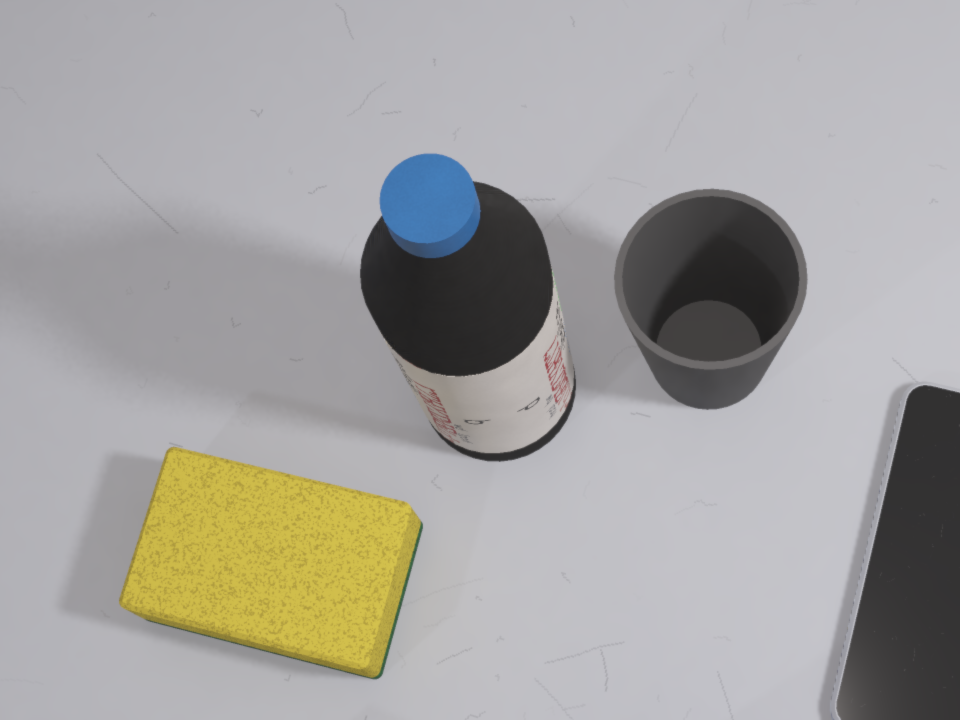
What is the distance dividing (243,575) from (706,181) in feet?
0.847

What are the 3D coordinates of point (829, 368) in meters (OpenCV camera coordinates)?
(0.144, 0.004, 0.729)

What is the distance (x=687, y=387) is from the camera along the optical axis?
685 millimetres

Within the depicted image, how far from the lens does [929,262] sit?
2.418 feet

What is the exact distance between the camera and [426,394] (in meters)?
0.657

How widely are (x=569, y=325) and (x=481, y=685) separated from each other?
6.10 inches

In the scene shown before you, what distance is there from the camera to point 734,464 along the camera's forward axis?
72.1cm

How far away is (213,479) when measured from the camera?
0.708 metres

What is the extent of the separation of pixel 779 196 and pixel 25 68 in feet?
1.146

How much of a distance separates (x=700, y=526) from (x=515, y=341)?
6.16 inches

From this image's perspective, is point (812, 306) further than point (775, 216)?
Yes

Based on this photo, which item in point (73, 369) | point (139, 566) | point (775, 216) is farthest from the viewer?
point (73, 369)

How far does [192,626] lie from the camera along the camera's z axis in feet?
2.278

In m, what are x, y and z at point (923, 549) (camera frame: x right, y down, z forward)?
(0.174, 0.075, 0.694)

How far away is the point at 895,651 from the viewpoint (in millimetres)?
684

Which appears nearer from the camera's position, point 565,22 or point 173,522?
point 173,522

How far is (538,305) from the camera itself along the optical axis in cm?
59.8

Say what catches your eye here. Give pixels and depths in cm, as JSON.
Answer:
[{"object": "sponge", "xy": [273, 562], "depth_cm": 69.5}]
